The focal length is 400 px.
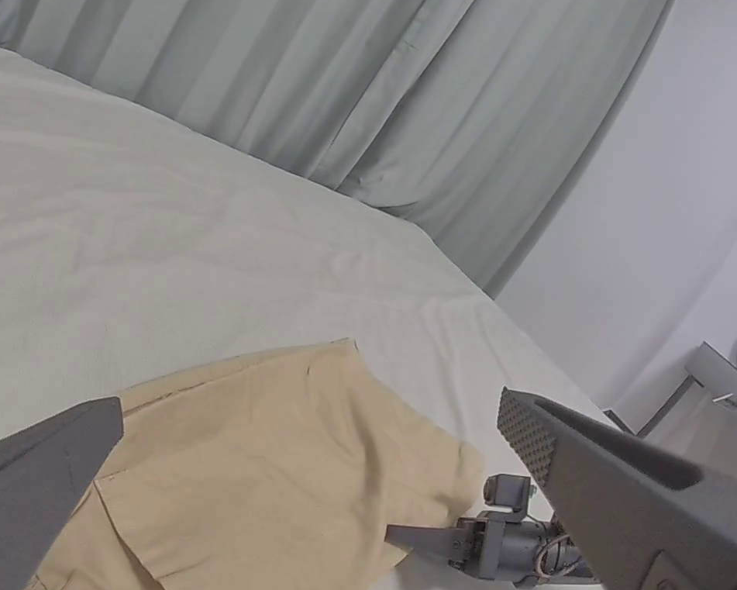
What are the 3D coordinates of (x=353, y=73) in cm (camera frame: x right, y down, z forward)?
(-3.2, -71.0, 117.4)

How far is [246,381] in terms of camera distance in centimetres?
39.3

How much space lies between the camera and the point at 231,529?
0.789 ft

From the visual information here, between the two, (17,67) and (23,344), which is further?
(17,67)

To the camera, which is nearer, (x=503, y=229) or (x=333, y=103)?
(x=333, y=103)

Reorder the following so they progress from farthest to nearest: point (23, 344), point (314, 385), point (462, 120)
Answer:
point (462, 120) → point (314, 385) → point (23, 344)

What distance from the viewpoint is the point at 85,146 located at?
53.0 cm

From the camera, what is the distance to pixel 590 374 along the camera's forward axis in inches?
80.39

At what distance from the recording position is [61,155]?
46.7 centimetres

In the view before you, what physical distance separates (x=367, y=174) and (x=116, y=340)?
4.058ft

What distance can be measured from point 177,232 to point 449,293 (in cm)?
81.2

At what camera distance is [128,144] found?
649mm

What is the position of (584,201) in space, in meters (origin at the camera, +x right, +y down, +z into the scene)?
(1.169, -0.451, 2.020)

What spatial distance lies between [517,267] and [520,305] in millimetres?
209

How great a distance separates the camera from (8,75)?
51.2 centimetres

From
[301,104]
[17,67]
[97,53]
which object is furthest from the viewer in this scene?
[301,104]

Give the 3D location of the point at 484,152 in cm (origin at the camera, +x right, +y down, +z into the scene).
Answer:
(51.6, -59.4, 165.3)

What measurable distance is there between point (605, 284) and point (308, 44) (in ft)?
6.053

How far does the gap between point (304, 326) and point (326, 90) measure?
927 millimetres

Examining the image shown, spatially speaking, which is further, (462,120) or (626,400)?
(626,400)

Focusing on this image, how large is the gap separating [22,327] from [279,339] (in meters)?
0.291

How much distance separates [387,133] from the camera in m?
1.395

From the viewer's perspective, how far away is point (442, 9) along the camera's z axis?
1085 mm
